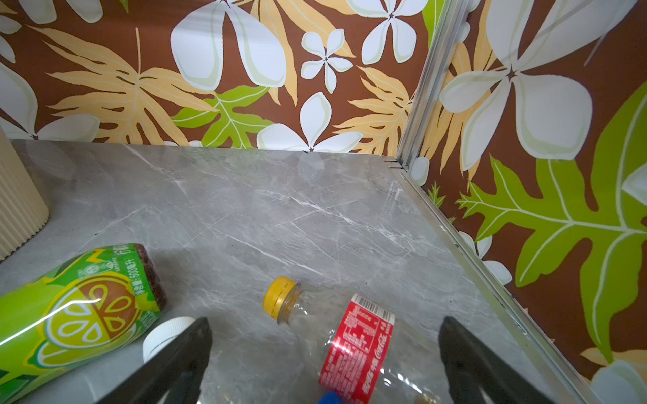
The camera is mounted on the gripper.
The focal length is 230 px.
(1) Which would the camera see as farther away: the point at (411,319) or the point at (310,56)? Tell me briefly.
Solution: The point at (310,56), it's more distant.
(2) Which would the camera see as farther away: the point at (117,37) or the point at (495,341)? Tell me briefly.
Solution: The point at (117,37), it's more distant.
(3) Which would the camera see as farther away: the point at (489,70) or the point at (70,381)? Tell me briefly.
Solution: The point at (489,70), it's more distant.
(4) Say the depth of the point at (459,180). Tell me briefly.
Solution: About 40.4 centimeters.
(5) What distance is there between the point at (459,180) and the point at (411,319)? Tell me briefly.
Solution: approx 28.1 centimeters
